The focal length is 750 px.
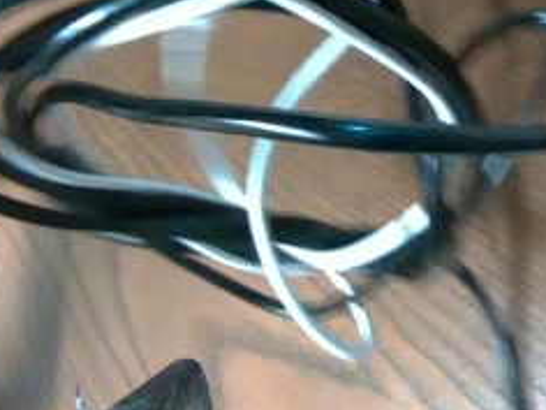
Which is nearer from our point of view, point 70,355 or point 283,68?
point 283,68

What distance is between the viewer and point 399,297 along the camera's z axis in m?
0.28

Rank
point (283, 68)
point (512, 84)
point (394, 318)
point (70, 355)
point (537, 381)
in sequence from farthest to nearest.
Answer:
point (70, 355) > point (283, 68) > point (394, 318) > point (512, 84) > point (537, 381)

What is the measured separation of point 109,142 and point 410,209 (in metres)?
0.25

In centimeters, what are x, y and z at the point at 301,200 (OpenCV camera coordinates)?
(1.4, -0.2, 33.4)

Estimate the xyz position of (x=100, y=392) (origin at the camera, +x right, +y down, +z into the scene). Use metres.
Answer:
(-0.085, 0.096, 0.423)

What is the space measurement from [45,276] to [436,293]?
0.991ft

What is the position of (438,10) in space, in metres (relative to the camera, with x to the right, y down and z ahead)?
(0.067, -0.079, 0.294)

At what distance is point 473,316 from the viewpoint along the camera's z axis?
252 mm

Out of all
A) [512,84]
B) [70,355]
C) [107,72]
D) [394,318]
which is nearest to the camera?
[512,84]

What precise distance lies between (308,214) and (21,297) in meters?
0.26

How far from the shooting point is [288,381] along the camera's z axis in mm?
317

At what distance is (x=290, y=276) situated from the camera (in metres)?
0.33

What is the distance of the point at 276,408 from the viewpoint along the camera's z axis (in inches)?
12.53

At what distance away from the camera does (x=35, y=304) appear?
502 mm

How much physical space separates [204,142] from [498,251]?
166mm

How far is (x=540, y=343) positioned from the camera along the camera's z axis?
230mm

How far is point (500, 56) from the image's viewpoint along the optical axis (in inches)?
10.42

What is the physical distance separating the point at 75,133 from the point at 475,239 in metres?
0.33

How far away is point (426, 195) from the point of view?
27.6cm

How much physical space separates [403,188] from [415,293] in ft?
0.14

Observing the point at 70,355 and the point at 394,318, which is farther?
the point at 70,355
